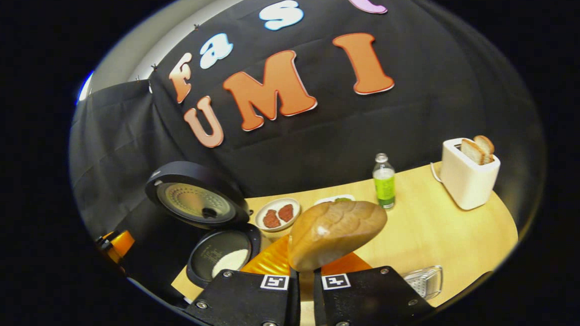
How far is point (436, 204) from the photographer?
324mm

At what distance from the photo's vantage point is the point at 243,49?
1.794ft

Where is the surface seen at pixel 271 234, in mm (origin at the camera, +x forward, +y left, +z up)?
(560, 76, -311)

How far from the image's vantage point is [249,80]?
0.62 metres

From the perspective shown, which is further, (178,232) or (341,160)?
(178,232)

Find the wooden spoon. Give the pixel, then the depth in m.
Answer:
(334, 232), 0.067 m

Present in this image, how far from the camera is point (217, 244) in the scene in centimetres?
37.2

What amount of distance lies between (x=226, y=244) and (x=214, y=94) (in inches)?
30.54

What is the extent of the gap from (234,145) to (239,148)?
0.127ft

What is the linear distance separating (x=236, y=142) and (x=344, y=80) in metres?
0.61

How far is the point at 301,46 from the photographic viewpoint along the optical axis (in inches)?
19.26

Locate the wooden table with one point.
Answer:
(432, 227)

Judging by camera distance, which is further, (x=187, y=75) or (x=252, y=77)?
(x=187, y=75)

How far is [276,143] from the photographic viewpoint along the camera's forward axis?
0.74 m

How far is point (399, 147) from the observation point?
0.56m

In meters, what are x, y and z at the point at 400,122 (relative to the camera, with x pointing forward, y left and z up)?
(0.519, -0.445, 0.189)

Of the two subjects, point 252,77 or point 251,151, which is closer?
point 252,77

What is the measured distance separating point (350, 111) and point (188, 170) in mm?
586

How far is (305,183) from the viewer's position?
0.80m
